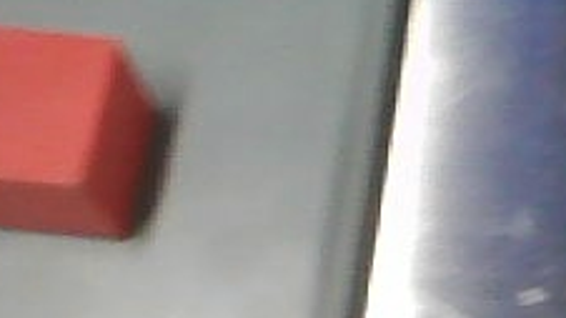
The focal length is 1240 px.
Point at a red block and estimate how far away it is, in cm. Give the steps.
Location: (38, 131)
Edge pixels: (25, 228), (50, 34)
Apparent size = sqrt((50 - 25)^2 + (228 - 34)^2) = 196 px
Actual size ≈ 4.4 cm
Distance from the camera = focal length * actual size / apparent size = 1240 * 4.4 / 196 = 27.8 cm
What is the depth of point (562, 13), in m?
0.311
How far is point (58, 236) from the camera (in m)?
0.283
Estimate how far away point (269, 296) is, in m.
0.274
